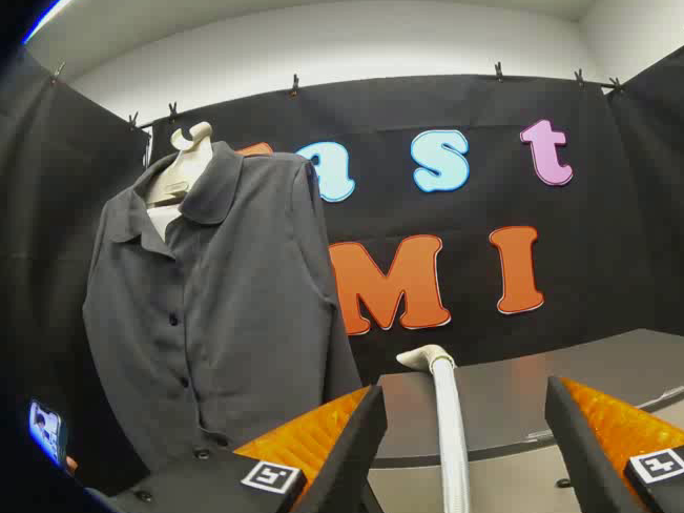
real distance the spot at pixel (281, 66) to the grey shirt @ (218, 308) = 1758 millimetres
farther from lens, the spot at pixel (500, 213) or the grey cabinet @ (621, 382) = The spot at pixel (500, 213)
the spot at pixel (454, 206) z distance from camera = 1142 millimetres
